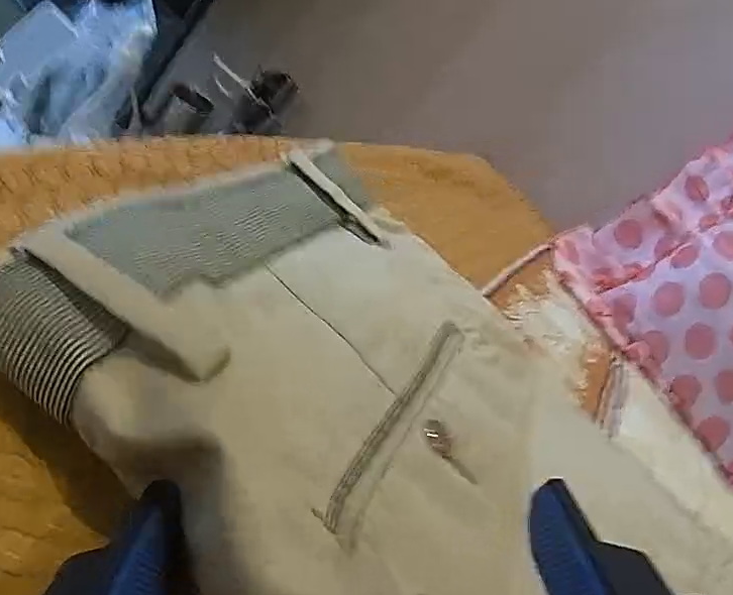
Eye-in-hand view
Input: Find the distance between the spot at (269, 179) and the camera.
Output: 220 millimeters
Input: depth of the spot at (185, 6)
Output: 566 millimeters
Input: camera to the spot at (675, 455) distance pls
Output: 374 millimeters
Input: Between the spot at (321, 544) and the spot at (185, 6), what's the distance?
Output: 597 millimeters
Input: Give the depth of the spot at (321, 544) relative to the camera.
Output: 116 millimeters
